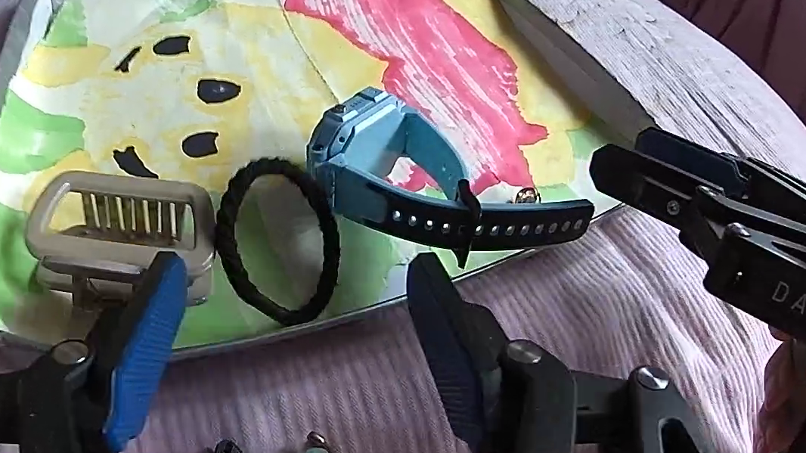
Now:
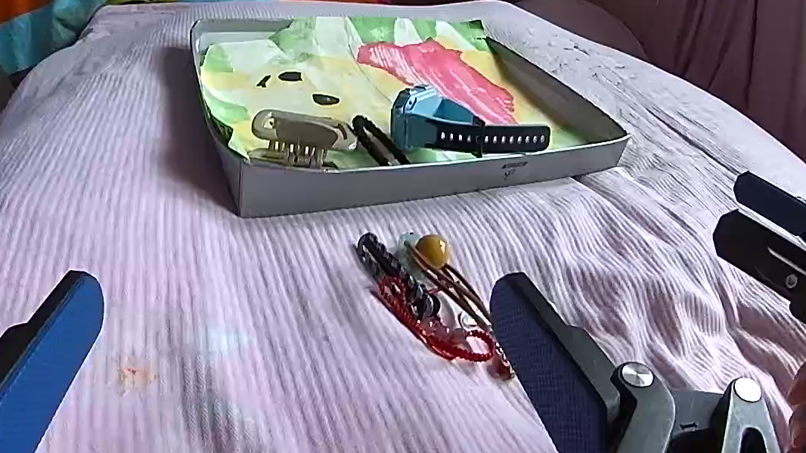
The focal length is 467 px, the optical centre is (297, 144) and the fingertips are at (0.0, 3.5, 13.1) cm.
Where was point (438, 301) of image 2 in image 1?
out of view
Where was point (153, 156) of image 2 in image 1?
out of view
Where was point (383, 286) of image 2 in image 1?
out of view
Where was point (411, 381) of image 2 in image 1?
out of view
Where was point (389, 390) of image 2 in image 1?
out of view
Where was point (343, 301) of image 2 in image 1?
out of view
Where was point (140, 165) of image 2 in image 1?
out of view
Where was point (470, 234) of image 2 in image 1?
[425, 407]
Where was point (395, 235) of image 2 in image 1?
[287, 423]
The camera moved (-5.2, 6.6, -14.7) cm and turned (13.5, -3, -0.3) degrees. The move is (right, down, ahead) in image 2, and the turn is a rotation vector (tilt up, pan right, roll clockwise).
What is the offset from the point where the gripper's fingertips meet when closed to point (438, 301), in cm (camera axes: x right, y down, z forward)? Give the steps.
Match in image 1: out of view, so can't triangulate
Depth ≈ 21.1 cm
Right of the camera ≈ 6.9 cm
Down from the camera ≈ 7.6 cm
From the fingertips = (right, down, depth) − fingertips = (6.9, 7.6, 21.1) − (0.0, 3.5, 13.1) = (6.9, 4.1, 8.0) cm
Between the fingers? no
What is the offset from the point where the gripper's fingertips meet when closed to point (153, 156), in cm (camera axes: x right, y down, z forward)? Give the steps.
Match in image 1: out of view, so can't triangulate
Depth ≈ 26.1 cm
Right of the camera ≈ -8.3 cm
Down from the camera ≈ 0.7 cm
From the fingertips = (right, down, depth) − fingertips = (-8.3, 0.7, 26.1) − (0.0, 3.5, 13.1) = (-8.3, -2.8, 13.0) cm
Between the fingers? no
